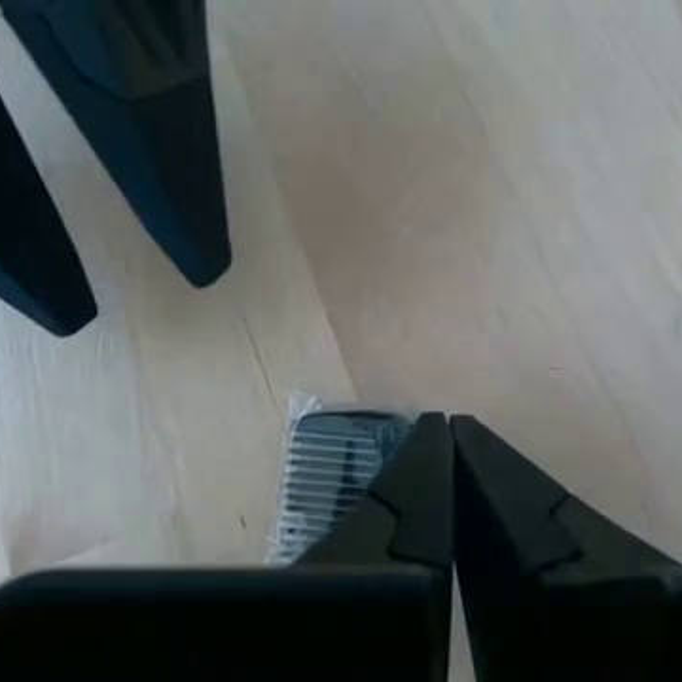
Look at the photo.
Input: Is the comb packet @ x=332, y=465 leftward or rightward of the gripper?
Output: left
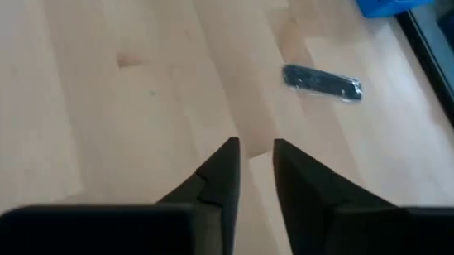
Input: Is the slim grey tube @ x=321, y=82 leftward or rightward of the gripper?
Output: right
